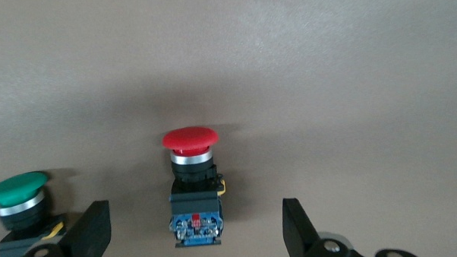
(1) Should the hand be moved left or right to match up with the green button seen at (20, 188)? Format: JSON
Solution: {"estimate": "left"}
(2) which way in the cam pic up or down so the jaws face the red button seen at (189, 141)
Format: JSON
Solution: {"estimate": "up"}
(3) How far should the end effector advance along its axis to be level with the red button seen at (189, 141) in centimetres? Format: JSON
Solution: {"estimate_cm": 3.5}
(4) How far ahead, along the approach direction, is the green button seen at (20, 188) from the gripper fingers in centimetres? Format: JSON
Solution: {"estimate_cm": 3.9}
